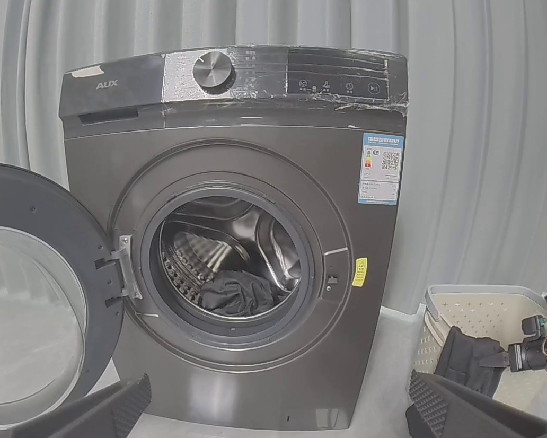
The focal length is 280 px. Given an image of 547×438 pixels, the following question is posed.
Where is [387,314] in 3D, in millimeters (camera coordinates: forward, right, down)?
(1123, 504, 416)

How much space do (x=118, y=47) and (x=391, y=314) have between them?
5.050ft

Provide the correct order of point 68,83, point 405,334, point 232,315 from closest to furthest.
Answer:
1. point 68,83
2. point 232,315
3. point 405,334

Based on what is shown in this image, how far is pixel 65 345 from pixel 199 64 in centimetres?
50.5

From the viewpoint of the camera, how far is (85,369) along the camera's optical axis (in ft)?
1.320

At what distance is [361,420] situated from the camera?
2.052ft

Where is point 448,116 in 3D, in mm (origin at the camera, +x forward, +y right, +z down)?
(874, 630, -379)

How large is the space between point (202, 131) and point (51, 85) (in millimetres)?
964

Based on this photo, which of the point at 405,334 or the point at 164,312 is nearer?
the point at 164,312

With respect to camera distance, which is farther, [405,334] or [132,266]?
[405,334]

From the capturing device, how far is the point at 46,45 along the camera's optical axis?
2.625ft

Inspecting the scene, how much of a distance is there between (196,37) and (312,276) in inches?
34.49

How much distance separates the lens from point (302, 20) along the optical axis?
33.14 inches

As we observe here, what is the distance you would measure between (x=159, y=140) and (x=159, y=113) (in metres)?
0.043

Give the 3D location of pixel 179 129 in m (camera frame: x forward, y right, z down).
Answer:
(0.412, -0.146, -0.141)

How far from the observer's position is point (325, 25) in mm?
799

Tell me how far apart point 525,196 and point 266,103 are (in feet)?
4.146

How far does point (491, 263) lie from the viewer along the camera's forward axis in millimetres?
1022

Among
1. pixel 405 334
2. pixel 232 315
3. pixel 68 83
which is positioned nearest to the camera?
pixel 68 83

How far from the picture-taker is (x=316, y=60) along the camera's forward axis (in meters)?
0.379

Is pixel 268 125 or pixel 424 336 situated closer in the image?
pixel 268 125

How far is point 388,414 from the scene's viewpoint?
0.634 m

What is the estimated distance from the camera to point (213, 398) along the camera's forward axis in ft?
1.861
